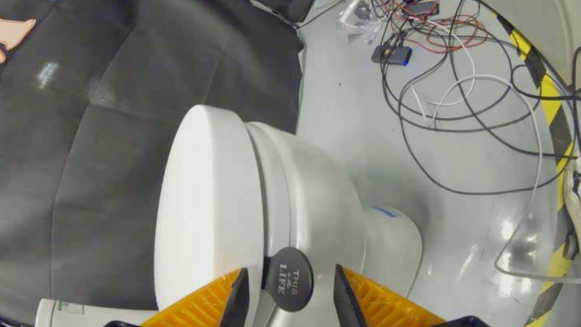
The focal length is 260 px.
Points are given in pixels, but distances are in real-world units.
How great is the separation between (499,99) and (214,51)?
2.690 ft

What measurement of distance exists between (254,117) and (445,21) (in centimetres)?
67.0

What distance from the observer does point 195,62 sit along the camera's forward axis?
73.9 cm

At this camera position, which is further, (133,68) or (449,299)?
(133,68)

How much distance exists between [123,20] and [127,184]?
606 mm

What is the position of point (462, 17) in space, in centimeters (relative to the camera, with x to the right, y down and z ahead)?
(40.1, -40.4, 41.1)

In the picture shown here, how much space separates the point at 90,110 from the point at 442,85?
85.1 centimetres

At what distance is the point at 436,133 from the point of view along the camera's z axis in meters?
0.438

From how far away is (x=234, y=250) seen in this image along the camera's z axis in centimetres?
14.1

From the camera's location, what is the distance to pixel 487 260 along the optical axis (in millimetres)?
284

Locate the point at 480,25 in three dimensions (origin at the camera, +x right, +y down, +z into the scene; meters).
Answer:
(0.412, -0.355, 0.371)

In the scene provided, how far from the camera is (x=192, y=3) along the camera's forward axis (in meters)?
0.716

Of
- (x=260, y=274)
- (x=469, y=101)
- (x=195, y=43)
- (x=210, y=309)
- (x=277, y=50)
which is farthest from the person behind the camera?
(x=277, y=50)

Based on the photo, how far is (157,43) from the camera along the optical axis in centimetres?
66.2

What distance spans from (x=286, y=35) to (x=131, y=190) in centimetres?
90.0

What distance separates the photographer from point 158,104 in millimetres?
660

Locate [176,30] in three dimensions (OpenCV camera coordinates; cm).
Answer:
(-38.2, -51.4, 69.9)

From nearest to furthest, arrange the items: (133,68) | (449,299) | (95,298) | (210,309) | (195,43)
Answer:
(210,309), (449,299), (95,298), (133,68), (195,43)

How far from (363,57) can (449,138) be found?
1.338ft

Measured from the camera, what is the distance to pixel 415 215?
423 mm

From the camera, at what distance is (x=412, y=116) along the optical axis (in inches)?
19.53

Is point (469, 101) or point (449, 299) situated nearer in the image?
point (449, 299)

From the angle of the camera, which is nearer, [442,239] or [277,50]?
[442,239]
